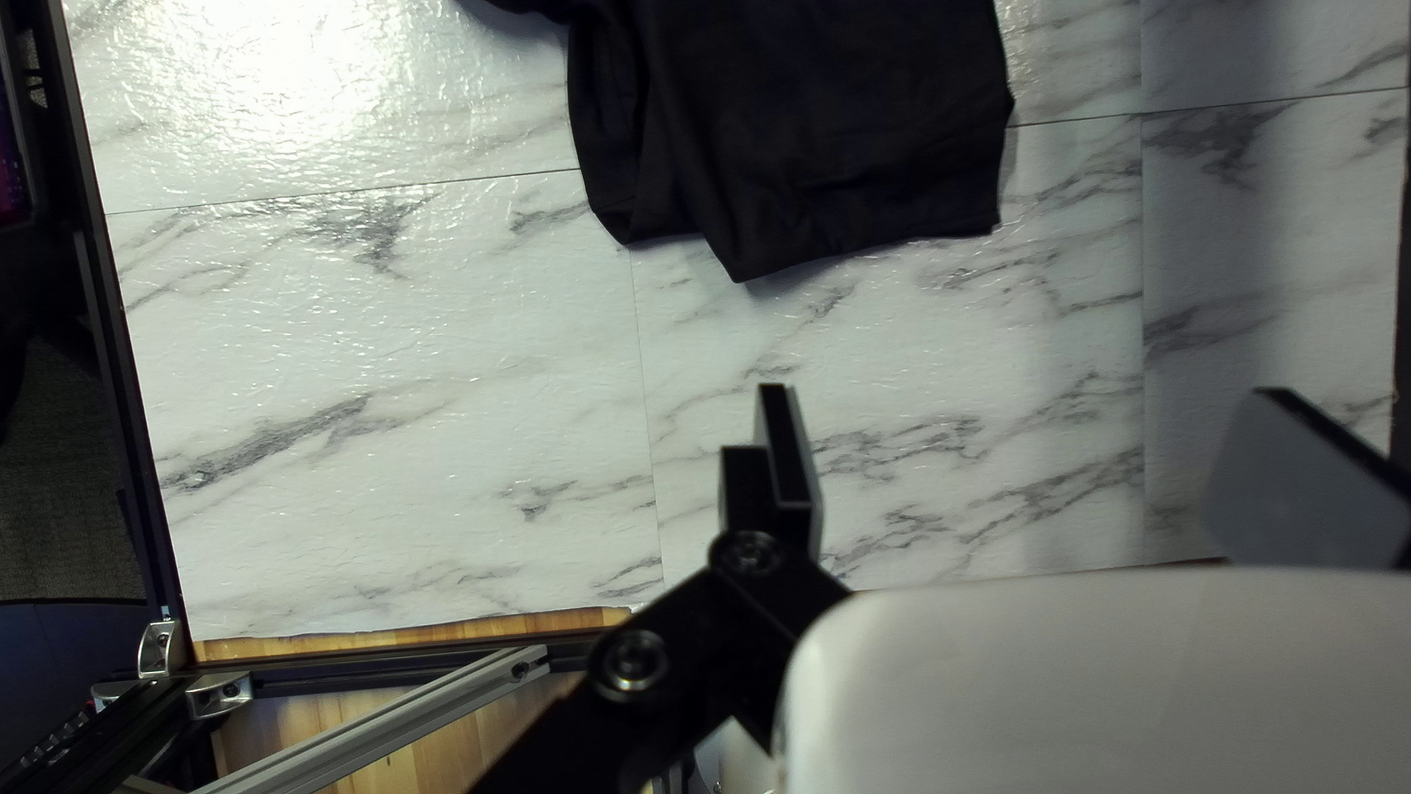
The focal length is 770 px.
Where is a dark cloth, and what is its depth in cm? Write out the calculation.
Position in the image: (791, 120)
Opposite edges: (575, 140), (1002, 140)
Span in the image = 1002 - 575 = 427 px
True span ≈ 24.7 cm
Distance from the camera = focal length · true span / span in the image = 770 · 24.7 / 427 = 44.5 cm
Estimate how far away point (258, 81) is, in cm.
44.5
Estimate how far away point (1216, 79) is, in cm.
44.9
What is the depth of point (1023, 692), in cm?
6.8
